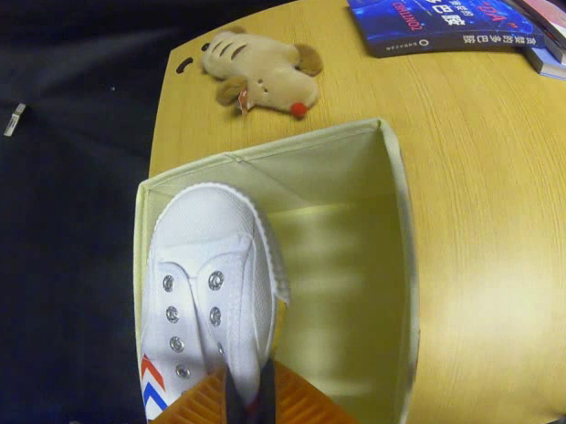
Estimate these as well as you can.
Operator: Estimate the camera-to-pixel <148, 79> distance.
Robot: About 805 mm
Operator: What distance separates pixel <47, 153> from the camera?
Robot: About 699 mm
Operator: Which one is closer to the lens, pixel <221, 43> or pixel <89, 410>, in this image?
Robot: Pixel <221, 43>
